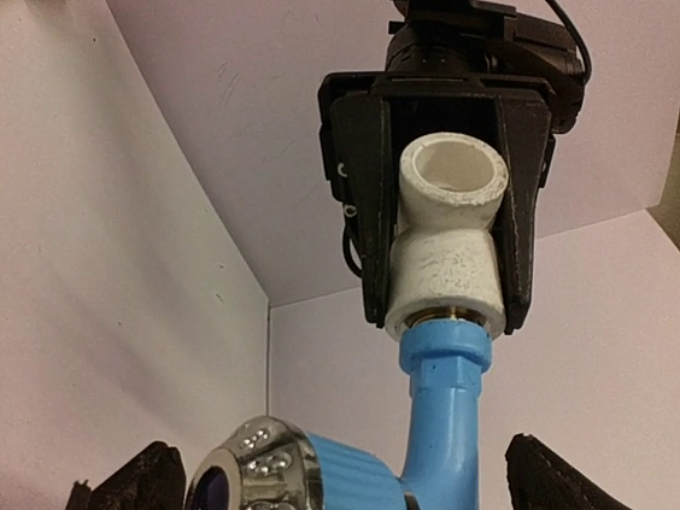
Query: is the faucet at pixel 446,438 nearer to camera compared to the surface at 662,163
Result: yes
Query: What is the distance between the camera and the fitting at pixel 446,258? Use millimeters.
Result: 112
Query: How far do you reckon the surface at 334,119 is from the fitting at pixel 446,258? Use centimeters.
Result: 6.4
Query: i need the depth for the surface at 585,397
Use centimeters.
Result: 58.8
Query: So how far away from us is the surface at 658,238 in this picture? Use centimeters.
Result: 75.6
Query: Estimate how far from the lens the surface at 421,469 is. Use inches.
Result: 3.5
